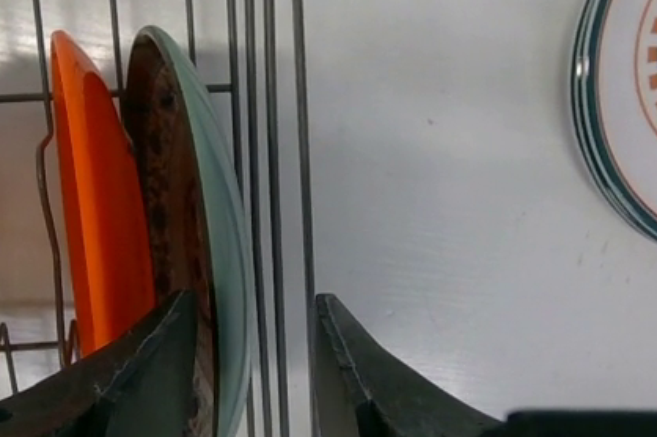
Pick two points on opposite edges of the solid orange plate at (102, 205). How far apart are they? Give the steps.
Real size ≈ 2.0 cm
Opposite edges: (63, 194), (138, 185)
Apparent size = √((138 − 63)² + (194 − 185)²) = 76 px
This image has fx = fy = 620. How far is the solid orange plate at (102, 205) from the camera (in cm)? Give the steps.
Depth = focal length × real size ÷ apparent size = 620 × 2.0 ÷ 76 = 16.3 cm
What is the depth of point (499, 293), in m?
0.30
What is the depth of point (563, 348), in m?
0.31
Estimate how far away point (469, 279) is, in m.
0.30
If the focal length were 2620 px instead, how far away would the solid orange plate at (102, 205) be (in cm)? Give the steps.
Depth = focal length × real size ÷ apparent size = 2620 × 2.0 ÷ 76 = 68.9 cm
